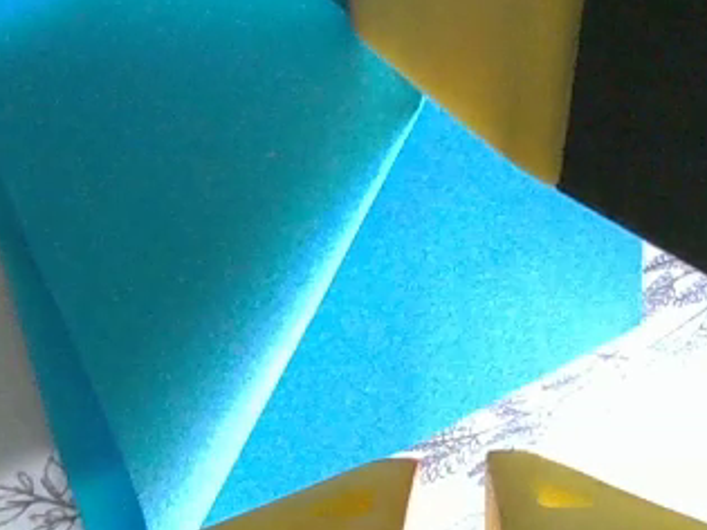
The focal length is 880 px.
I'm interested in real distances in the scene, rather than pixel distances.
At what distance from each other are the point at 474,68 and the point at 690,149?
0.02 metres

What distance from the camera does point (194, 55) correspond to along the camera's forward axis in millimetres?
99

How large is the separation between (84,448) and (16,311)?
0.065 ft

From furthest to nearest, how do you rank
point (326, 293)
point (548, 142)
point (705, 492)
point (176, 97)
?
point (705, 492)
point (326, 293)
point (176, 97)
point (548, 142)

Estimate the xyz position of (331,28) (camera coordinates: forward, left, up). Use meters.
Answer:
(0.106, 0.003, 0.029)

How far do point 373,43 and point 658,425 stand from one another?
11.0 cm

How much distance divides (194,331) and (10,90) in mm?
36

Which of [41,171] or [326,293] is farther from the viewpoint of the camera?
[326,293]

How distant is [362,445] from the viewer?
13.3 cm

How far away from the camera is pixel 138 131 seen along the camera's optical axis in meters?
0.10

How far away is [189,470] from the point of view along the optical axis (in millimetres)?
117

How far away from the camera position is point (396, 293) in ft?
0.41

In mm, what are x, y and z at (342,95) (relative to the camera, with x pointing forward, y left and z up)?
(110, 1, 22)

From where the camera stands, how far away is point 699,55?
71 millimetres

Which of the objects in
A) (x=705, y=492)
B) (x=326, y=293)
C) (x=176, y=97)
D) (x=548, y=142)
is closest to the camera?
(x=548, y=142)

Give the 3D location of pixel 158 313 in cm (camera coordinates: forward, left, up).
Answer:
(10.7, 2.3, -0.5)

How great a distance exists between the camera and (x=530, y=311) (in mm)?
142

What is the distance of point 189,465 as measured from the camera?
0.12m

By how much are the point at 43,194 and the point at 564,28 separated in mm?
57

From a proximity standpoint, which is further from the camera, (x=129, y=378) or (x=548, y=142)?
(x=129, y=378)

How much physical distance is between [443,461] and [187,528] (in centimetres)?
4.3

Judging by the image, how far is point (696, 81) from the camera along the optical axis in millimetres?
72

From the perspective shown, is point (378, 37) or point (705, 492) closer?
point (378, 37)
